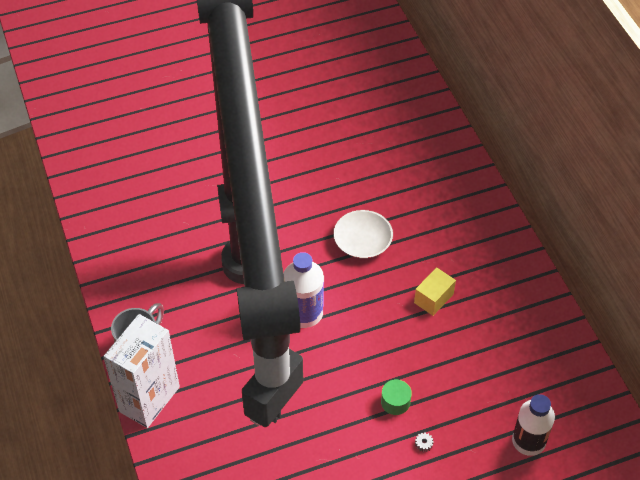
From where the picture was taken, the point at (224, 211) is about 6.0 ft away.
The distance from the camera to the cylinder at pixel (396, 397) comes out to 6.0 ft.
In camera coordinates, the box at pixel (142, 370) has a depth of 5.6 ft.
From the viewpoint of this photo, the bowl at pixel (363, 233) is 6.7 ft away.
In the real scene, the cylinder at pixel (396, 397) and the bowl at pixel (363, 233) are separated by 1.1 ft, point to point.
